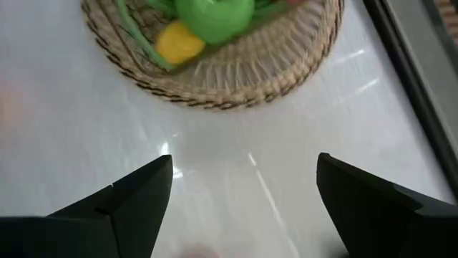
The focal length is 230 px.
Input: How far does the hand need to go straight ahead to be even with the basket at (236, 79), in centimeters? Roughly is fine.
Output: 23 centimeters
